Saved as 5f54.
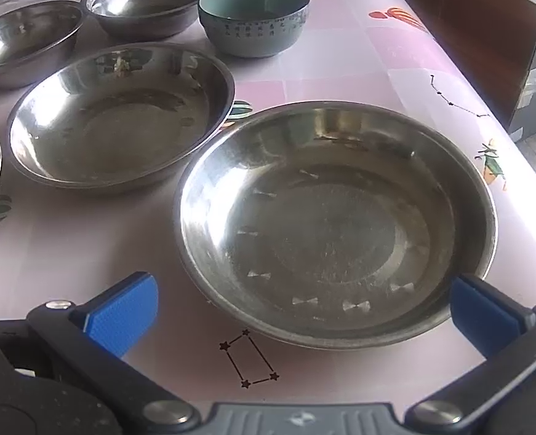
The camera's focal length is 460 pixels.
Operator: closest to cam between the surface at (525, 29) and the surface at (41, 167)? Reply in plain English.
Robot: The surface at (41, 167) is closest.
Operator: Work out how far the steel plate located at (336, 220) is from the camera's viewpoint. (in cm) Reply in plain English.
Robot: Depth: 31.3 centimeters.
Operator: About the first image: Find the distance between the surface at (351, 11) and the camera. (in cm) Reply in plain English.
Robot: The depth is 53.5 centimeters.
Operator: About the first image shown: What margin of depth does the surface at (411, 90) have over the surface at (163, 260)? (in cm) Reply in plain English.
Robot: Close to 11.2 centimeters.
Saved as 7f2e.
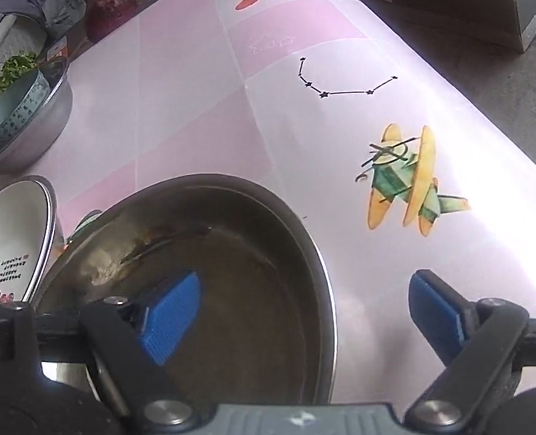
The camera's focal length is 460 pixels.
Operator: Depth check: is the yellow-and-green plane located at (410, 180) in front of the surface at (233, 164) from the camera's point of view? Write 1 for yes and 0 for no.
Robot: 1
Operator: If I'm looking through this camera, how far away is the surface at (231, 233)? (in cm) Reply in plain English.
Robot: I'd estimate 19.8 centimeters.
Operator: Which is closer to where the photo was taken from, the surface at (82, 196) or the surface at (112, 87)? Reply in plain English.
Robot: The surface at (82, 196) is nearer.
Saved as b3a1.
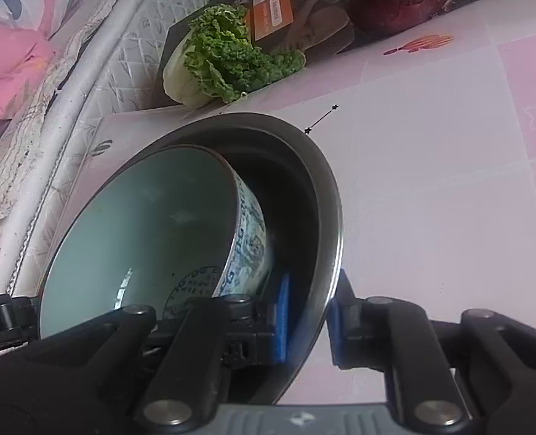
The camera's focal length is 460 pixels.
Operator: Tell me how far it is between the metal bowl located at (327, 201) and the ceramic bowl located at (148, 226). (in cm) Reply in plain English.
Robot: It comes to 9.7 centimeters.
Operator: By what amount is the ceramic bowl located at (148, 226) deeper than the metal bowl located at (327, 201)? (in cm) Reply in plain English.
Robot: That's about 6.4 centimeters.
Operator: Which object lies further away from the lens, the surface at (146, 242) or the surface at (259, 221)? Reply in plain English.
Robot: the surface at (146, 242)
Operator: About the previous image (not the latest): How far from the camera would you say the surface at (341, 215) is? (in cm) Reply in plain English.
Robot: 21.5 centimeters.
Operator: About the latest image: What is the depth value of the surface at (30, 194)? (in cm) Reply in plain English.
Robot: 56.1 centimeters.
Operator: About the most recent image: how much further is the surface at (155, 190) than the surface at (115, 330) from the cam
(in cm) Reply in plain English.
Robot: 11.3 centimeters farther.
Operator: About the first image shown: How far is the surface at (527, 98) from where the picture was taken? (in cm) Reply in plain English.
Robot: Looks like 96.5 centimeters.
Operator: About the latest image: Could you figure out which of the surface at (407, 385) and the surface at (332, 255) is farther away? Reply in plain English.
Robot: That would be the surface at (332, 255).
